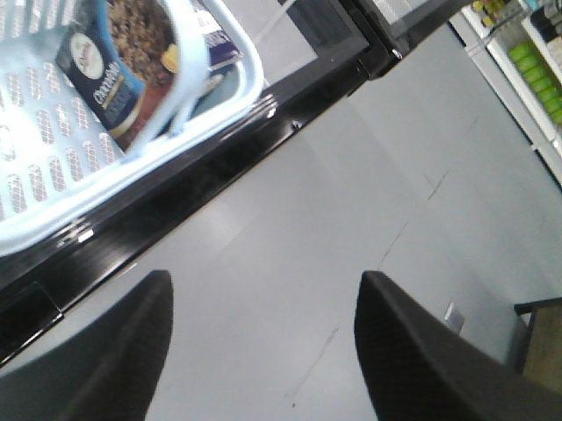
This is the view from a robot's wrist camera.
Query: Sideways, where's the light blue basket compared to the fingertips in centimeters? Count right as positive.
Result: -19.5
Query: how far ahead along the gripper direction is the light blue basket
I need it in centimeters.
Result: 30.3
